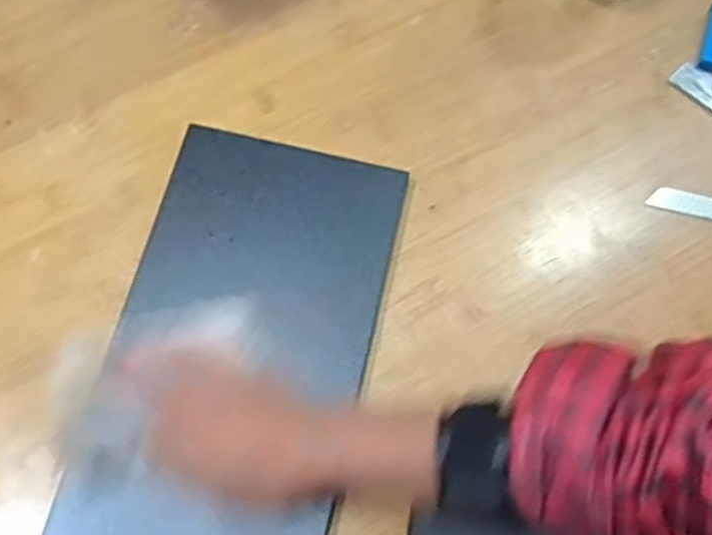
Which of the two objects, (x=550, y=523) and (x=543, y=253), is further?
(x=543, y=253)

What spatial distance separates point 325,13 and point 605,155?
0.232 metres

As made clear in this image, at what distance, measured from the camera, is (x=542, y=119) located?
56.5cm

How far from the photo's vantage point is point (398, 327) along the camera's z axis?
1.628 feet

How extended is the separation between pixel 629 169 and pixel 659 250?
0.065 meters

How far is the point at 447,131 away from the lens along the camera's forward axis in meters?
0.555

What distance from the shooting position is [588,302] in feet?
1.706

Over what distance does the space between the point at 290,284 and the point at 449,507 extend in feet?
0.600

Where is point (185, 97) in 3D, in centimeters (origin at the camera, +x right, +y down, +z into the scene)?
(-12.3, -12.2, 54.4)

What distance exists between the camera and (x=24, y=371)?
46.4cm

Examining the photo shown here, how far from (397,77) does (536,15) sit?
125mm

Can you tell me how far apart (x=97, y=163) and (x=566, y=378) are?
1.142ft

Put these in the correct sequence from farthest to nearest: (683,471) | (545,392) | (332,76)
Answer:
(332,76) → (545,392) → (683,471)

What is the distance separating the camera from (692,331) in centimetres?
51.9

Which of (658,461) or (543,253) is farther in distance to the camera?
(543,253)

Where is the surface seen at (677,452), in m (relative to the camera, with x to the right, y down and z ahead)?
(0.133, 0.077, 0.323)

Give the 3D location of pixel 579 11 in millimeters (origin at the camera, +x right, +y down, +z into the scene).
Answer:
(170, -195, 600)

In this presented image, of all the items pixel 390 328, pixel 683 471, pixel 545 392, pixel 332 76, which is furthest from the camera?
pixel 332 76

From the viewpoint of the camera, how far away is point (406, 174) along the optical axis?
52.6cm

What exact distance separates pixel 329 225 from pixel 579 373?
0.681 ft

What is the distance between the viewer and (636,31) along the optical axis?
0.591 metres

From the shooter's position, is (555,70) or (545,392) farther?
(555,70)

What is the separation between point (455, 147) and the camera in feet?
1.803
